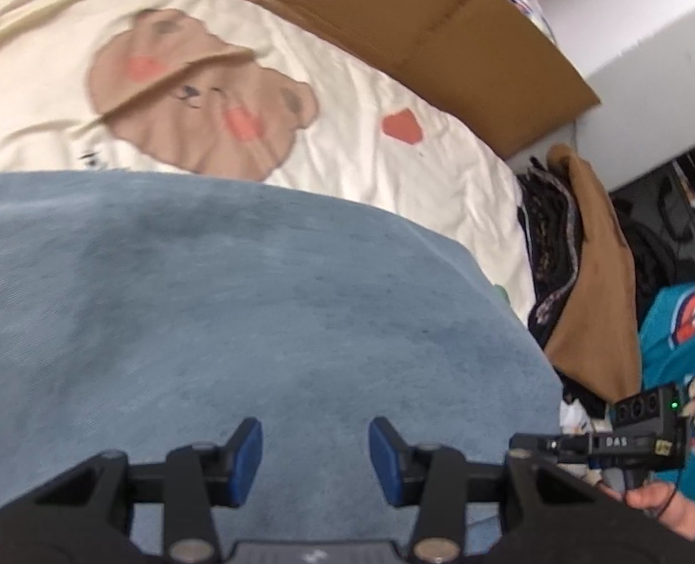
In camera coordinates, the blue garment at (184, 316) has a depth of 21.4 cm.
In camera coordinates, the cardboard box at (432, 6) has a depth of 45.6 cm.
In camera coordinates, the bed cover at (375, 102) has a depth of 46.1 cm.
